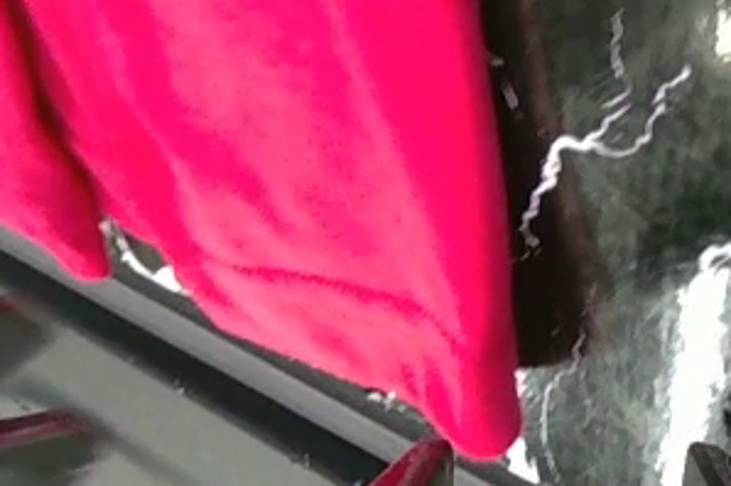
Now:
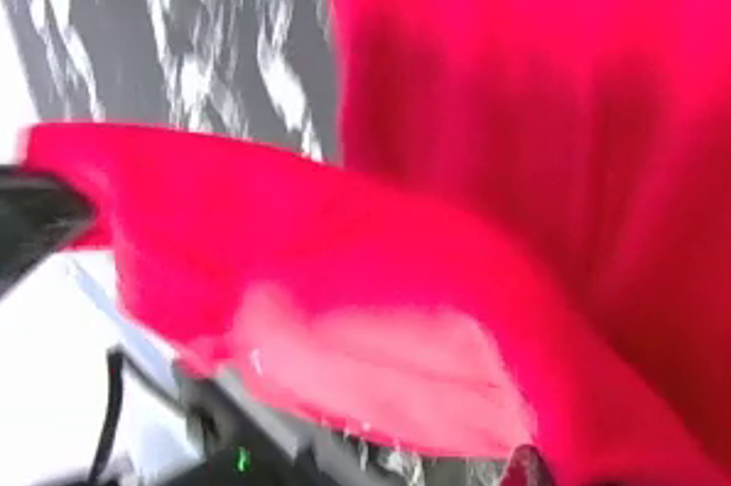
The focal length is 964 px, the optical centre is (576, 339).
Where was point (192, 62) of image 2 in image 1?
out of view
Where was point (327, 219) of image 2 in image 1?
out of view
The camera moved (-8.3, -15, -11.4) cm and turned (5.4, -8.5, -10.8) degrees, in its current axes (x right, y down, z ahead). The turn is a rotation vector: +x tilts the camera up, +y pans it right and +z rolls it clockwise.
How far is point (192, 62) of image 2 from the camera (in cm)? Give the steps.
Match in image 1: out of view, so can't triangulate
Depth ≈ 39.1 cm
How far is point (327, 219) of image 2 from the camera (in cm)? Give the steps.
Match in image 1: out of view, so can't triangulate
Depth ≈ 21.6 cm
